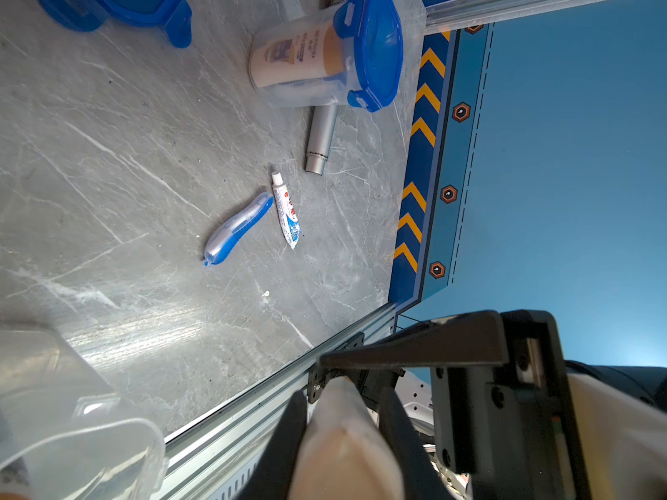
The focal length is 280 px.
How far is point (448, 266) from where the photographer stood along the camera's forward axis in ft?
2.50

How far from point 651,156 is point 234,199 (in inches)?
30.94

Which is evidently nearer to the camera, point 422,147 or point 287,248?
point 287,248

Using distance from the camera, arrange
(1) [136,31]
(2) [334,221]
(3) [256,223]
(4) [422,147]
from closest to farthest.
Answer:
(1) [136,31]
(3) [256,223]
(2) [334,221]
(4) [422,147]

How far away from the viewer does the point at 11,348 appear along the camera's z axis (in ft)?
0.65

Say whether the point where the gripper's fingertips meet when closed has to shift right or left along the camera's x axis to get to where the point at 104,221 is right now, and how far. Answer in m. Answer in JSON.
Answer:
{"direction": "left", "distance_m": 0.183}

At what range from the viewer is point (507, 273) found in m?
0.69

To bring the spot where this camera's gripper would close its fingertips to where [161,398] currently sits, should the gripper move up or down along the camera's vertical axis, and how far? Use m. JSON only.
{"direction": "down", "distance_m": 0.092}

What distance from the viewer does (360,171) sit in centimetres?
53.9

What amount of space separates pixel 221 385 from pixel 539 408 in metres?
0.34

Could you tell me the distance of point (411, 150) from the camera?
2.581 ft

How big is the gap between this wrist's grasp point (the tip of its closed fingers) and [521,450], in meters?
0.07

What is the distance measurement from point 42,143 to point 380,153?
517mm

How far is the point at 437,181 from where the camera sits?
29.83 inches

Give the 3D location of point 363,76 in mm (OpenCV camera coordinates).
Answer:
(26, -137, 233)

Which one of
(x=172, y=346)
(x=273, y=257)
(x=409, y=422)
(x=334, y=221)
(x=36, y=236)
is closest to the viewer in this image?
(x=409, y=422)

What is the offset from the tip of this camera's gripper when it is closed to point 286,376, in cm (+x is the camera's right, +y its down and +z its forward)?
(-8.0, 14.4, 36.6)

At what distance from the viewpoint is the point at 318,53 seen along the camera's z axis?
0.25 meters

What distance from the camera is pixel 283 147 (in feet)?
1.20

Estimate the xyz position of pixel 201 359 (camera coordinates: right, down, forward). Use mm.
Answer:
(-148, 116, 324)

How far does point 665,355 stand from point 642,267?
172 mm

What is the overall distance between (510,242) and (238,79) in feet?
2.22

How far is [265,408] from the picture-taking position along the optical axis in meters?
0.43

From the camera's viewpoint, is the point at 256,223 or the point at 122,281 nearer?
the point at 122,281

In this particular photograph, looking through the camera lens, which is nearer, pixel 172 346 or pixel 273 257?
pixel 172 346

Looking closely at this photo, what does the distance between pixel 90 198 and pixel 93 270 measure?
5.2 centimetres

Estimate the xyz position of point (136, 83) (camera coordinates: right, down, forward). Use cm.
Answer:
(-15.7, -12.4, 22.8)
